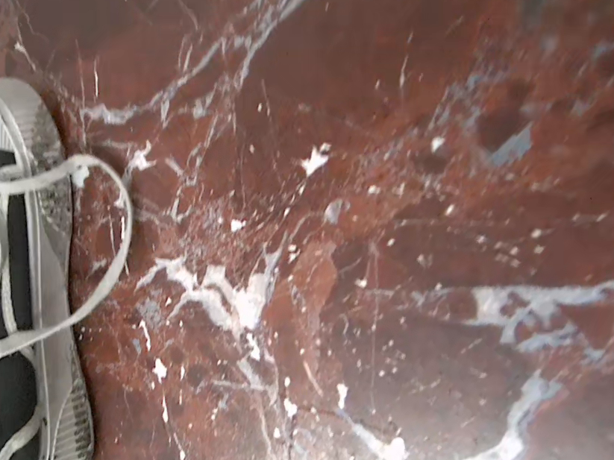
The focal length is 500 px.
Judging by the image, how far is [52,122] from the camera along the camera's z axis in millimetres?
293

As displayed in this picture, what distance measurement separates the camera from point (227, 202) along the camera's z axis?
0.255 meters

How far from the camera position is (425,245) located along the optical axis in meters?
0.218

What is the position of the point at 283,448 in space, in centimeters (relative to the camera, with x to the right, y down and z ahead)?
(-1.4, 10.1, 25.0)

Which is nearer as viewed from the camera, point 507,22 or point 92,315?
point 507,22

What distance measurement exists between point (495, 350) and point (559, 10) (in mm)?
116

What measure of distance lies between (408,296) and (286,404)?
79 millimetres

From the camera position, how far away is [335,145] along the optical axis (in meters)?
0.230

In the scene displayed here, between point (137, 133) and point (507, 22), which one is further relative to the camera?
point (137, 133)

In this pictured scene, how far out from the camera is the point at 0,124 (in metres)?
0.271

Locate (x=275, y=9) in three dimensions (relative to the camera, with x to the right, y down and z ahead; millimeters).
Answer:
(-17, -96, 238)

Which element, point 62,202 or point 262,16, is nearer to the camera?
point 262,16

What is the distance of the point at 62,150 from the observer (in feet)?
0.964

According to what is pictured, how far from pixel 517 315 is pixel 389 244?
0.052 meters

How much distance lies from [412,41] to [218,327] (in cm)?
15.5

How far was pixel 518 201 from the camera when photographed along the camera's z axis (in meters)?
0.204

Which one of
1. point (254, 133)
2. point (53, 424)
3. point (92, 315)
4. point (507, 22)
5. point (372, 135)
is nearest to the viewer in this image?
point (507, 22)

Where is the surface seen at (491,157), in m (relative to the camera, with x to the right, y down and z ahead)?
(0.066, -0.025, 0.207)

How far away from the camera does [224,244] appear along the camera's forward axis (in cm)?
25.6

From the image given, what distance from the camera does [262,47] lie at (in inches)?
9.52

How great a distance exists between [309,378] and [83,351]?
6.23 inches

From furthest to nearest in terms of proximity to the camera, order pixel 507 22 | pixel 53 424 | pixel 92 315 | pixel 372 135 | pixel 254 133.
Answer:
pixel 92 315
pixel 53 424
pixel 254 133
pixel 372 135
pixel 507 22

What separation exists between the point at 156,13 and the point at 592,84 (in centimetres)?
20.2
